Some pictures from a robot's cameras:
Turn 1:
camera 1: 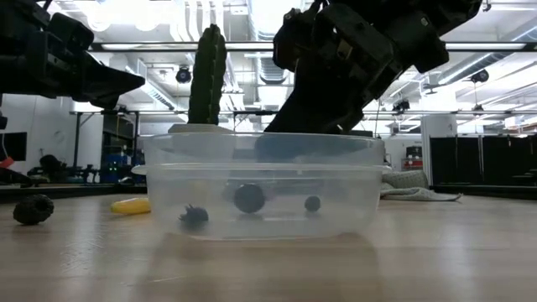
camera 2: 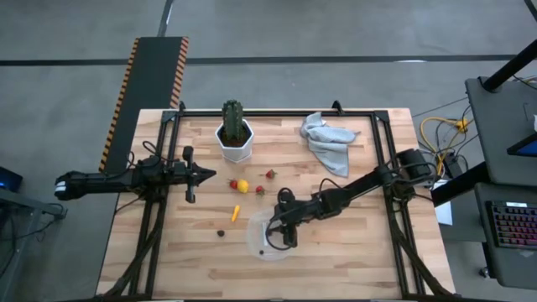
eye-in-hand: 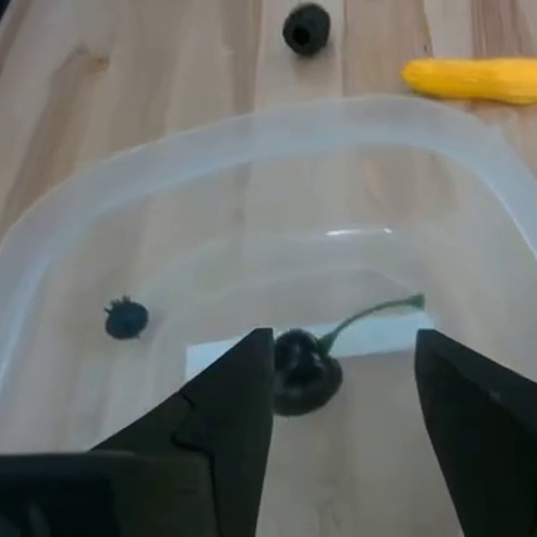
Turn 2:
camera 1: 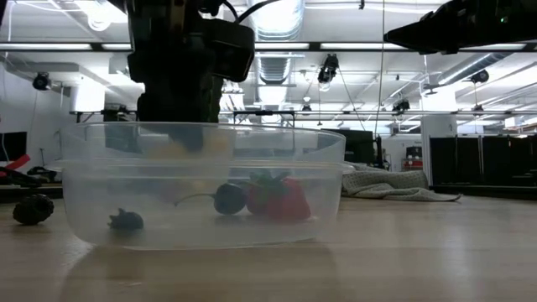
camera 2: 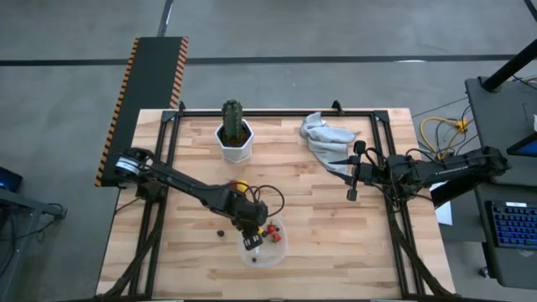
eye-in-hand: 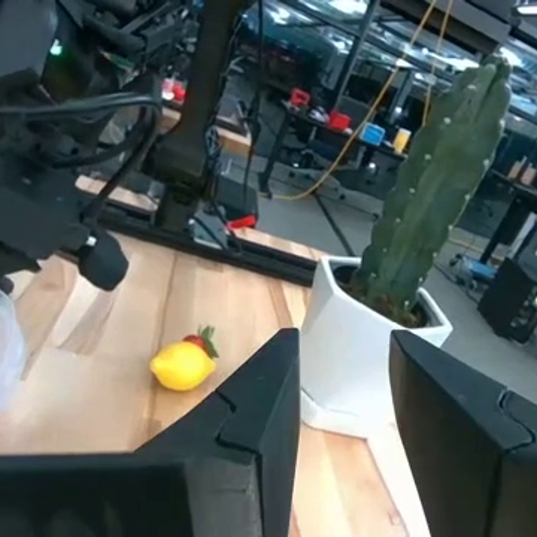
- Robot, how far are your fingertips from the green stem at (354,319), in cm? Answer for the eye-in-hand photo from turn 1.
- roughly 6.1 cm
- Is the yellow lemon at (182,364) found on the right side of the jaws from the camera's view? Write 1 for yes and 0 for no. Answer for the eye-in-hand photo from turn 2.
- 0
